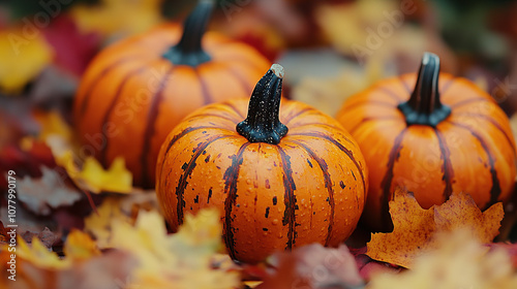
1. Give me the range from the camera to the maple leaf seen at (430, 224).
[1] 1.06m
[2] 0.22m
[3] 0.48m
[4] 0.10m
3
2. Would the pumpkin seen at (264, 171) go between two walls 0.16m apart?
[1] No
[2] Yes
2
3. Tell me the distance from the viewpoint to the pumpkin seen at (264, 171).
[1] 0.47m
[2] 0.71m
1
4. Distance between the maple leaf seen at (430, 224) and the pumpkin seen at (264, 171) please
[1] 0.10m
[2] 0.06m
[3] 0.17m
1
